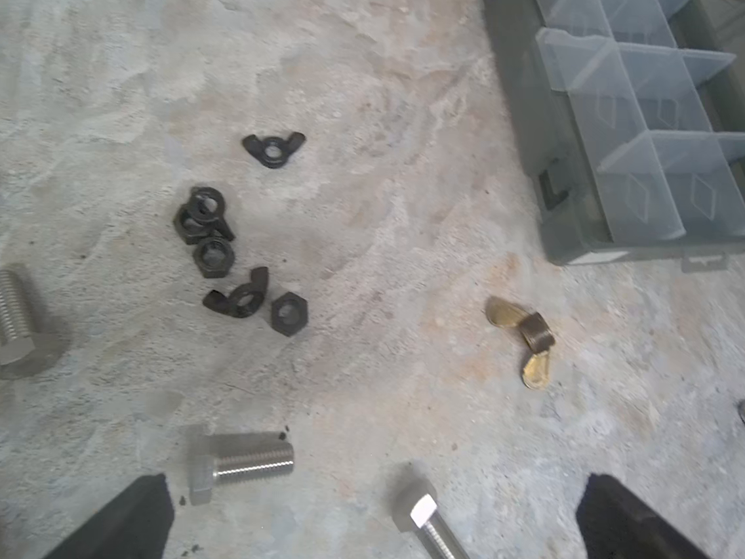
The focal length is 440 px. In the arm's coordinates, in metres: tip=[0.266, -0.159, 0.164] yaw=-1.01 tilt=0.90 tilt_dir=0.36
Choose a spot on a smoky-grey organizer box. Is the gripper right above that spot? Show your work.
Smoky-grey organizer box: pixel (523, 51)
Going straight down, the gripper lands at: (299, 468)
Offset right in the image ≈ 0.146 m
Offset up in the image ≈ 0.264 m
Image right, in the arm's axes = (cos(yaw), sin(yaw)) = (cos(-1.01), sin(-1.01)) = (0.532, -0.847)
Image up, in the arm's axes = (-sin(yaw), cos(yaw)) = (0.847, 0.532)
Move = offset right * image right + offset up * image up = 0.146 * (0.532, -0.847) + 0.264 * (0.847, 0.532) = (0.301, 0.017) m
Target = tip + move = (0.266, -0.159) + (0.301, 0.017) = (0.567, -0.142) m
Length of the move = sqrt(0.301^2 + 0.017^2) = 0.301 m
Lined up (within 0.02 m)? 0.301 >= 0.02, so no
